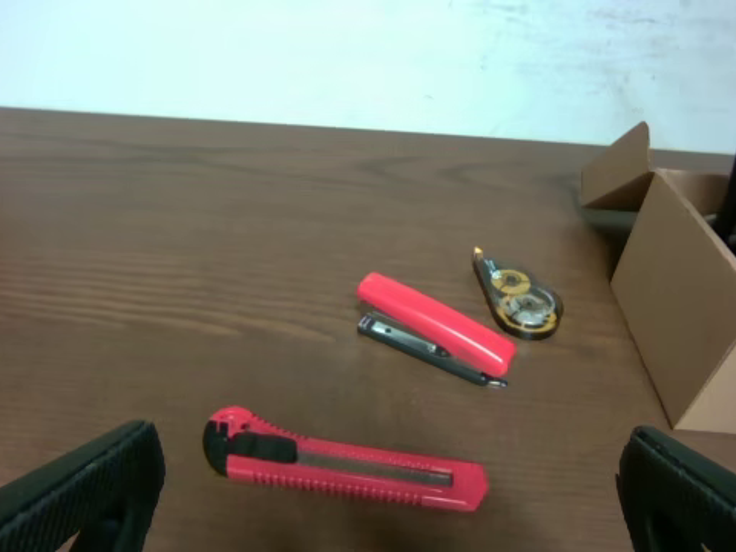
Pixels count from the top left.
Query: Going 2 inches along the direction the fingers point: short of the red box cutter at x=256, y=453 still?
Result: yes
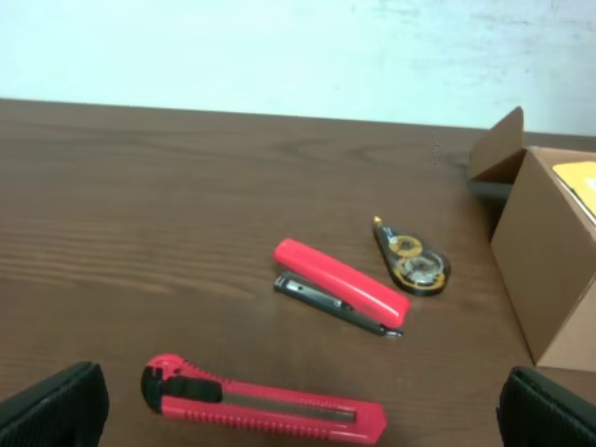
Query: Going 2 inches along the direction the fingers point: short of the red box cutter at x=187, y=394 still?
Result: yes
